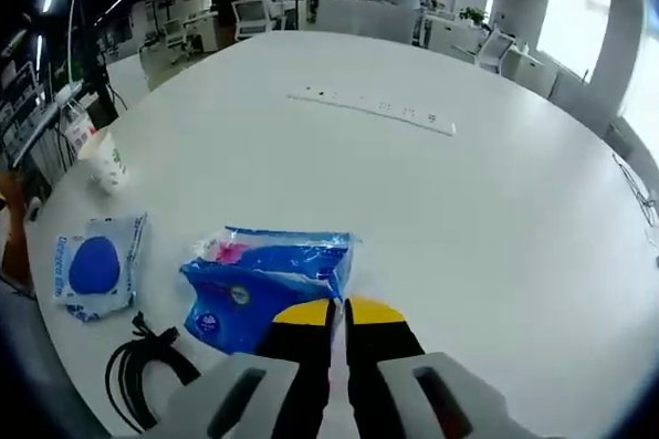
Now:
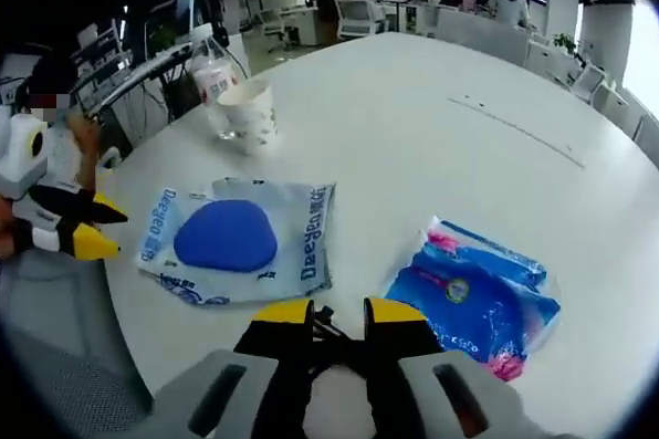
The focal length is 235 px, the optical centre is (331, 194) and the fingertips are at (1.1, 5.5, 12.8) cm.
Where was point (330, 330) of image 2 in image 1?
[143, 329]
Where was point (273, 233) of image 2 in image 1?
[117, 259]
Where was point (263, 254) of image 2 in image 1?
[112, 277]
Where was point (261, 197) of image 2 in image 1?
[110, 231]
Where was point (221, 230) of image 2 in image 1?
[90, 263]
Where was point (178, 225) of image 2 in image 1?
[69, 264]
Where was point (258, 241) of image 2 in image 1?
[108, 267]
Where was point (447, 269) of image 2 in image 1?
[221, 276]
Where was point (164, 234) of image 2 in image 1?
[64, 273]
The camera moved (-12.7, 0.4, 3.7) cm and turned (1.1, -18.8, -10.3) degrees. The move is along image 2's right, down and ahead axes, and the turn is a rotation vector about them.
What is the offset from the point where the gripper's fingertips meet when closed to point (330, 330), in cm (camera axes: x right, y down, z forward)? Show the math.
Match in image 1: (143, 329)
Lens distortion: too large to triangulate
Estimated depth ≈ 13.3 cm
Right of the camera ≈ -0.1 cm
Down from the camera ≈ 8.7 cm
Offset = (right, down, depth) - fingertips = (-0.1, 8.7, 13.3) - (1.1, 5.5, 12.8) = (-1.2, 3.2, 0.5) cm
Is that point where the fingertips would close? no
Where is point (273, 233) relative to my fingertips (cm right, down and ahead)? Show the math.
Match in image 1: (117, 259)
Lens distortion: too large to triangulate
Estimated depth ≈ 19.3 cm
Right of the camera ≈ -4.9 cm
Down from the camera ≈ 3.3 cm
Offset = (right, down, depth) - fingertips = (-4.9, 3.3, 19.3) - (1.1, 5.5, 12.8) = (-6.0, -2.2, 6.5) cm
Is that point where the fingertips would close? no
